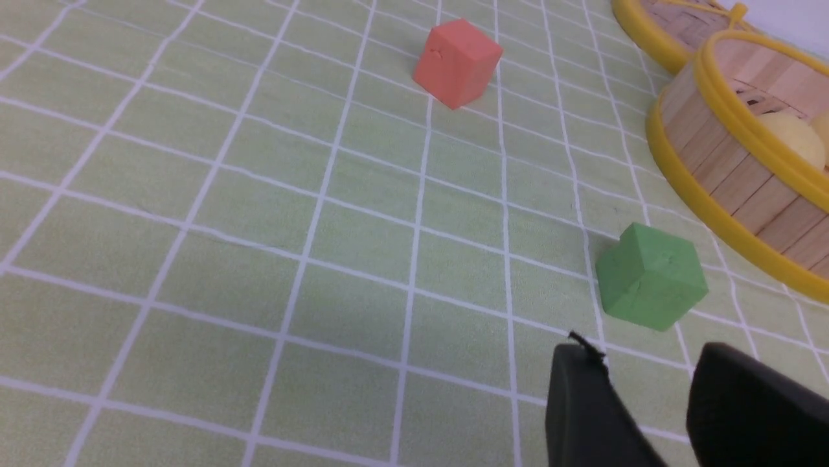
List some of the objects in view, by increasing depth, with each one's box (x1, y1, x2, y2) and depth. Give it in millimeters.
1. green cube: [596, 223, 709, 331], 272 mm
2. red cube: [413, 18, 503, 110], 347 mm
3. beige round object: [758, 112, 826, 170], 371 mm
4. round wooden basket: [647, 30, 829, 302], 379 mm
5. round wooden basket: [612, 0, 756, 75], 548 mm

